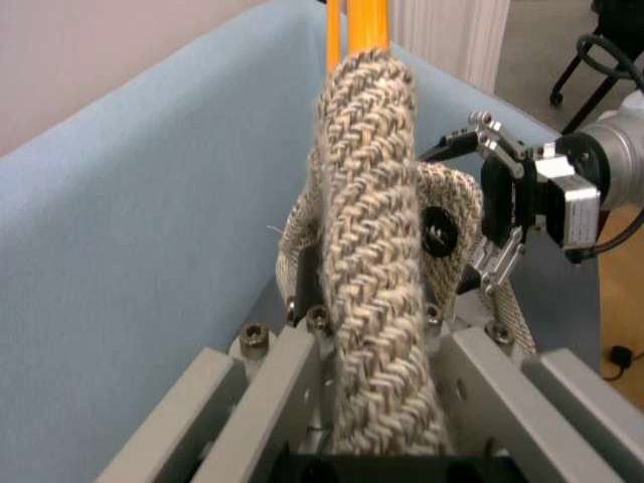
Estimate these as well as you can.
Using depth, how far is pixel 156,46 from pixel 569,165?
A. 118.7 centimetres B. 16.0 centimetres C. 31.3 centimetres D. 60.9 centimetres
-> D
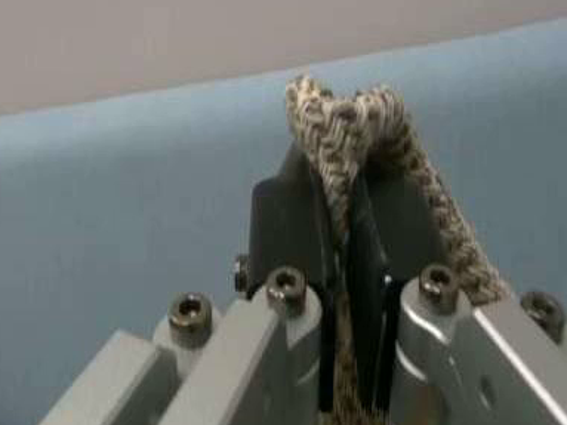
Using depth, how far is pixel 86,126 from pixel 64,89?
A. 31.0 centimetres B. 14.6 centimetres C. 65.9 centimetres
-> B
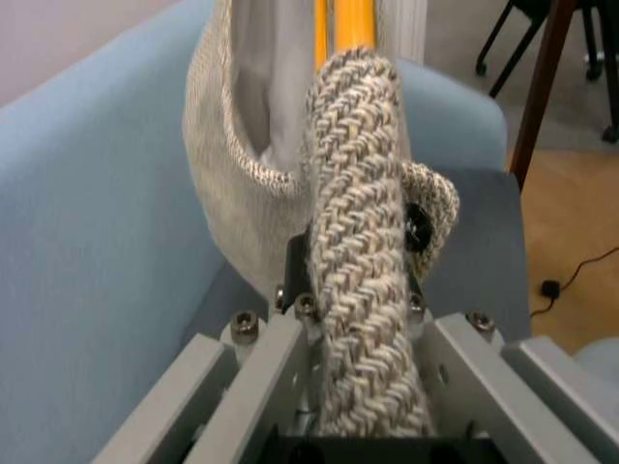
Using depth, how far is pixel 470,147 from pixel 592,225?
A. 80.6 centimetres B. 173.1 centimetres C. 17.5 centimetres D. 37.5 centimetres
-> A
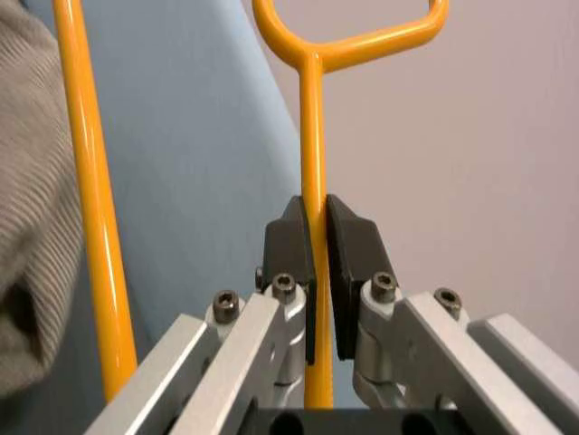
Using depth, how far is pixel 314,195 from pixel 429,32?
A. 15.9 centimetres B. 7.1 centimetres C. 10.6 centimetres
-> C
